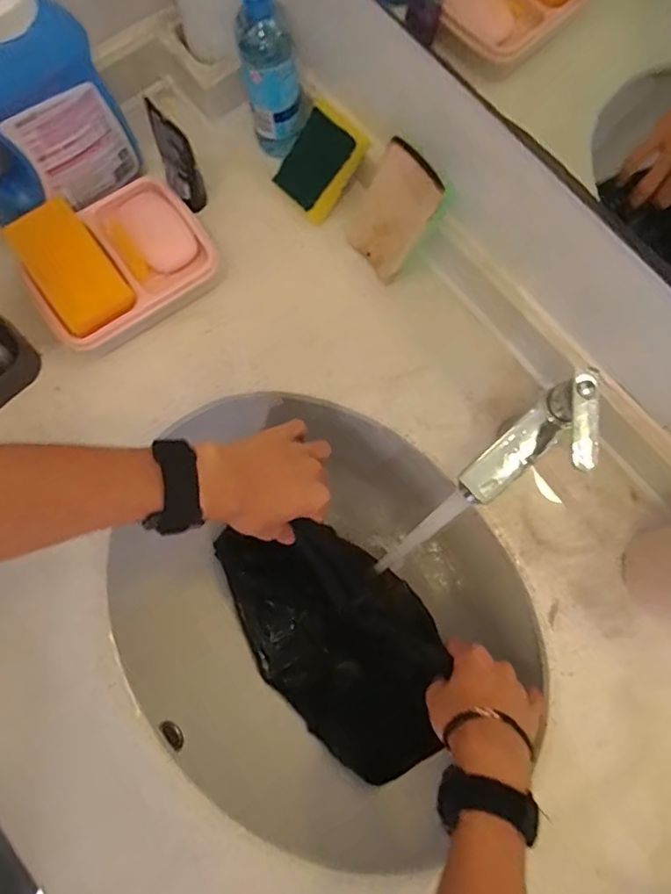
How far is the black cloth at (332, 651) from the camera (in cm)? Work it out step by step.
Opposite edges: (229, 529), (432, 756)
True span ≈ 32.4 cm
Span in the image = √((432 - 229)² + (756 - 529)²) = 305 px
Focal length ≈ 580 px
Distance = focal length · true span / span in the image = 580 · 32.4 / 305 = 61.6 cm
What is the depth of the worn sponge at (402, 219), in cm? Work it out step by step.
Opposite edges: (423, 157), (363, 258)
True span ≈ 10.2 cm
Span in the image = √((423 - 363)² + (258 - 157)²) = 117 px
Distance = focal length · true span / span in the image = 580 · 10.2 / 117 = 50.6 cm
